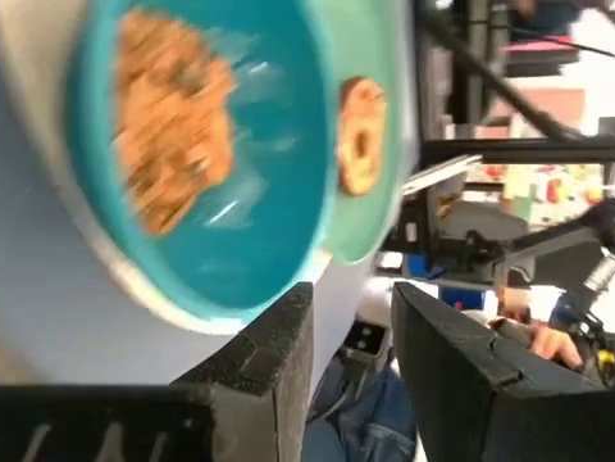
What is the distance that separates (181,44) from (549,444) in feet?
0.596

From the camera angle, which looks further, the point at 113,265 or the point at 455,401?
the point at 113,265

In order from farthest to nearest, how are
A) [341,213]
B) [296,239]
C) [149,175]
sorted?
[341,213]
[296,239]
[149,175]

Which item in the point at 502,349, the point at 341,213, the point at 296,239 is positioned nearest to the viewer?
the point at 502,349

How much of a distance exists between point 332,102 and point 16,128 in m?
0.147

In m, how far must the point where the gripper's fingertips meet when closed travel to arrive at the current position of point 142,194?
0.103

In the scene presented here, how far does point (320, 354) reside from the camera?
15.80 inches

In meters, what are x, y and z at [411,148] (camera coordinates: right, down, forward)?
(0.173, -0.137, 0.683)

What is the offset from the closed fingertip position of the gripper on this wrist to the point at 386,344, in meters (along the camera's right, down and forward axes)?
(0.074, 0.104, 0.340)

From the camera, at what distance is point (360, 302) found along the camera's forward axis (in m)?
0.492

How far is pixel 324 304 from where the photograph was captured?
0.400 m

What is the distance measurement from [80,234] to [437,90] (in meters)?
0.680

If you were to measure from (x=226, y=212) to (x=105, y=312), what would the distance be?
0.238 feet

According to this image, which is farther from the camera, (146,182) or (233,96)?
(233,96)

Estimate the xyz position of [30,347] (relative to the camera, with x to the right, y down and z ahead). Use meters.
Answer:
(-0.103, 0.043, 0.154)

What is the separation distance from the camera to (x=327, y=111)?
0.228 m

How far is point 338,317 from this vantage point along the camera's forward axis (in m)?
0.438

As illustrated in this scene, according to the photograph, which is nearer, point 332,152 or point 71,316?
point 71,316

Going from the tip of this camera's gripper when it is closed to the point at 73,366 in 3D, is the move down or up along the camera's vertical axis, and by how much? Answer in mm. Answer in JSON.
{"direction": "down", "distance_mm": 35}

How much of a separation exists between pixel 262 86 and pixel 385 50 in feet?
0.792

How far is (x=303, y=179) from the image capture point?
232 mm

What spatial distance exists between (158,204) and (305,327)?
110 millimetres

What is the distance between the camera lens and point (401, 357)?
0.316 feet

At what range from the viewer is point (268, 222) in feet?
0.715

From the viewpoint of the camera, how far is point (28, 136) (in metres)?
0.149

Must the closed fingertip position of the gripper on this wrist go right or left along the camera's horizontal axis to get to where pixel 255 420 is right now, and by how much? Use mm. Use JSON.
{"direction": "left", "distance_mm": 19}

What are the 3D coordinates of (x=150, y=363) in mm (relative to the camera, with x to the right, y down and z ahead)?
(-78, 66, 206)
